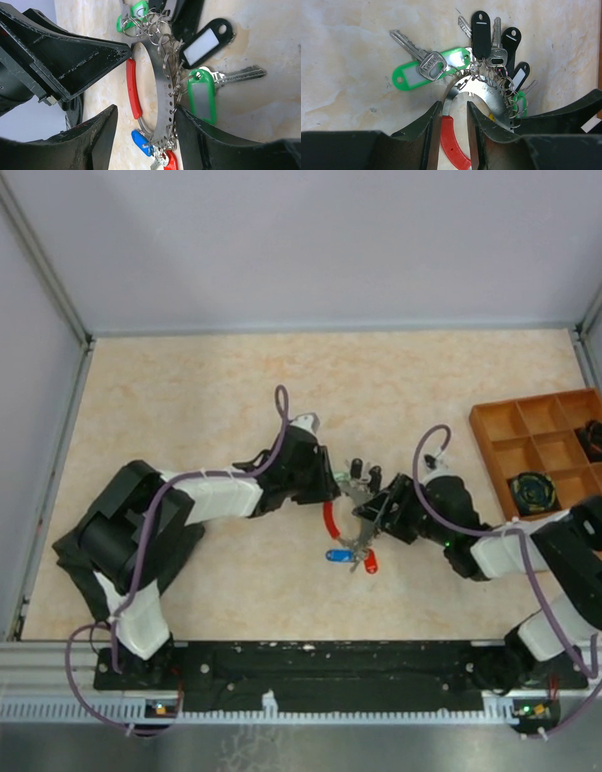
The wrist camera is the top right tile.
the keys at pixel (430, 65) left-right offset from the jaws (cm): left by 2.1
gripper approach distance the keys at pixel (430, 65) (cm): 2.1
